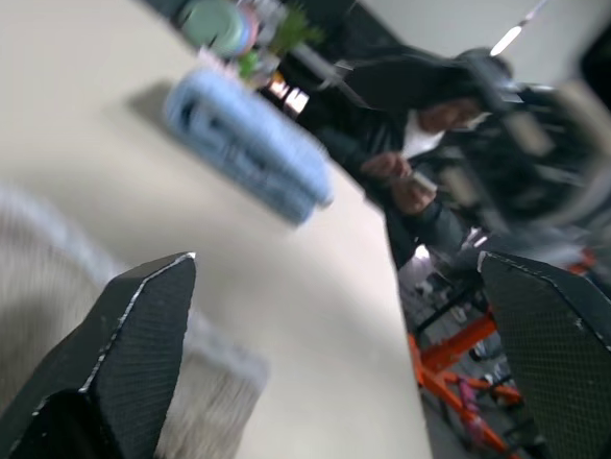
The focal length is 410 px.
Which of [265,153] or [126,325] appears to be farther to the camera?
[265,153]

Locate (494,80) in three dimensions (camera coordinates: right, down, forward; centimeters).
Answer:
(8.4, -6.6, 18.2)

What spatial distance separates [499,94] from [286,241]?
19.5 cm

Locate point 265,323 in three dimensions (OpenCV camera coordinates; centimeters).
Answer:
(-2.3, 5.3, 22.9)

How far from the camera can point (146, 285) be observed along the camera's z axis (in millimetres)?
74

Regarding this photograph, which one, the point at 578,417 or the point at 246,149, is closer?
the point at 578,417

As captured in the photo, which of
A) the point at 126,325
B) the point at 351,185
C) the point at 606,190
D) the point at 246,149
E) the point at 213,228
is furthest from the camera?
the point at 351,185

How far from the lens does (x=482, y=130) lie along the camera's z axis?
0.619ft

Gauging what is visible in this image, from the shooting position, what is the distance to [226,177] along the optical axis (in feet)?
1.124

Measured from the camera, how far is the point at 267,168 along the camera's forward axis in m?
0.354

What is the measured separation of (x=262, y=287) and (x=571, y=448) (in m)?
0.201

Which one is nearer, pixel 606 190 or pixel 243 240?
pixel 606 190

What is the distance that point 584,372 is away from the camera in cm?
6.5

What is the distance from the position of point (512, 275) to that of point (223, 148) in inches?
11.25

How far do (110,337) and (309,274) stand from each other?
0.839ft

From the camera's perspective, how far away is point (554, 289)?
7.3 cm

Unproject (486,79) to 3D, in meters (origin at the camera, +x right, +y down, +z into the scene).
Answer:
(0.080, -0.066, 0.180)

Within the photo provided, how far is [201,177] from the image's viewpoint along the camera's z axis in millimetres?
312

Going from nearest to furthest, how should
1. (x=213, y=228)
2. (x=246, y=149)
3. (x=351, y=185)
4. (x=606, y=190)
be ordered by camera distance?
(x=606, y=190) → (x=213, y=228) → (x=246, y=149) → (x=351, y=185)

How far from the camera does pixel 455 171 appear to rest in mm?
191

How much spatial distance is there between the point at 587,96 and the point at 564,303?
0.459 ft

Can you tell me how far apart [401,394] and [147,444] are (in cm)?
23.8

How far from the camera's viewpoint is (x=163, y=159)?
0.291 meters
